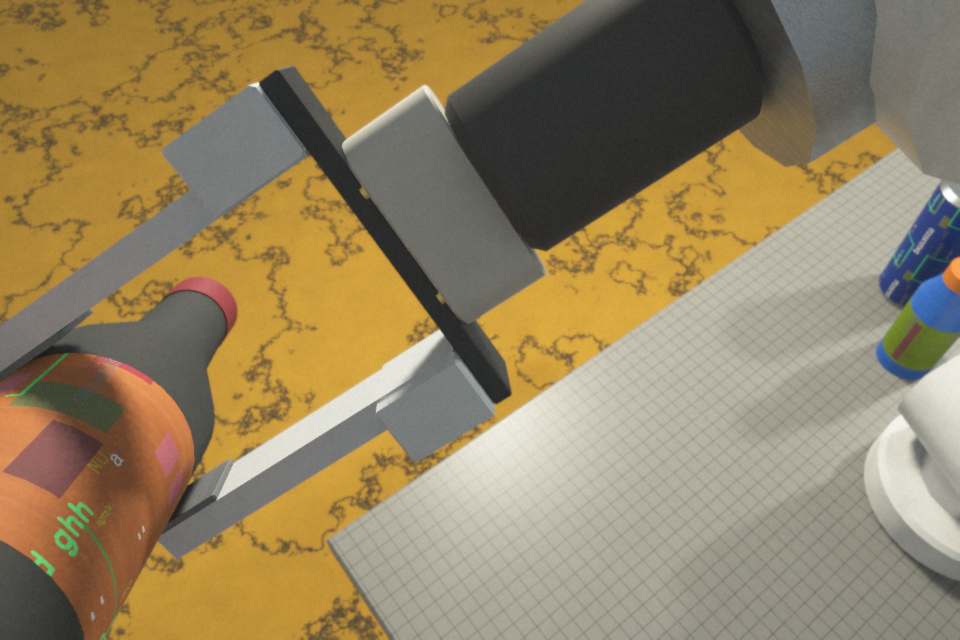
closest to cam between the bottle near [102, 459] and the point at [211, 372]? the bottle near [102, 459]
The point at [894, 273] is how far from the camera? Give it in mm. approx. 703 millimeters
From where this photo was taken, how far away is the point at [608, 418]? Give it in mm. approx. 647 millimeters
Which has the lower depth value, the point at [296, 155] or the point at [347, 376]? the point at [296, 155]
